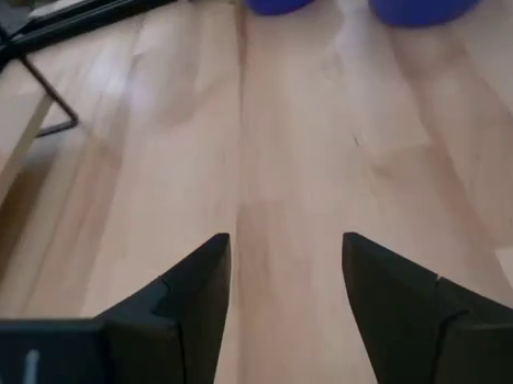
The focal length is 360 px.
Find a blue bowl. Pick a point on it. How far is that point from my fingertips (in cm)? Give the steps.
Where the fingertips would meet: at (289, 252), depth ≈ 11.0 cm
Blue bowl: at (405, 7), depth ≈ 29.5 cm
Ahead = object depth − fingertip depth = 29.5 − 11.0 = 18.5 cm
Right of the fingertips ≈ 11.5 cm
Down from the fingertips ≈ -17.2 cm
Straight-line distance = √(ahead² + right² + down²) = √(18.5² + 11.5² + (-17.2)²) = 27.8 cm
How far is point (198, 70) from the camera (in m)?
0.376
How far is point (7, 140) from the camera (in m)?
0.318
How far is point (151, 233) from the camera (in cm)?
26.3
